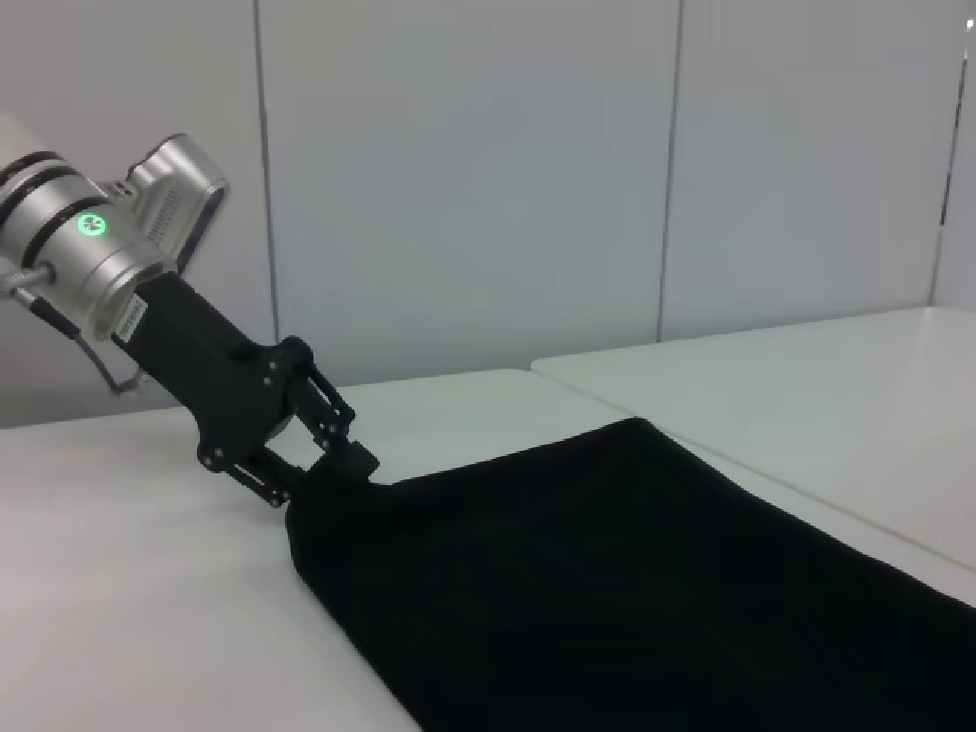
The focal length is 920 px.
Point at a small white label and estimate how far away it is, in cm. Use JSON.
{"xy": [138, 308], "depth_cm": 49.2}
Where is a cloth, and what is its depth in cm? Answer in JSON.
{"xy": [581, 583], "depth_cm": 44.0}
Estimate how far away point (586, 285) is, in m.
0.937
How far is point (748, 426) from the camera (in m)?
0.695
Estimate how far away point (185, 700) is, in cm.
36.3
